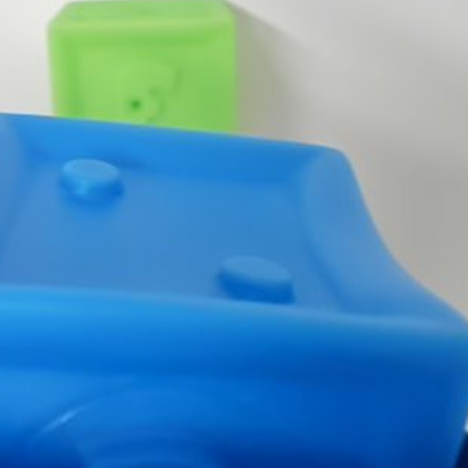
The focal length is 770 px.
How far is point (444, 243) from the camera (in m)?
0.29
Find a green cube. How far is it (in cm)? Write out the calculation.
Location: (136, 61)
Endpoints: (51, 64), (234, 64)
Span in the image = 234 - 51 = 183 px
Actual span ≈ 5.3 cm
Depth = focal length · actual span / span in the image = 770 · 5.3 / 183 = 22.3 cm
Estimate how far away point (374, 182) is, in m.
0.29
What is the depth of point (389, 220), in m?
0.29
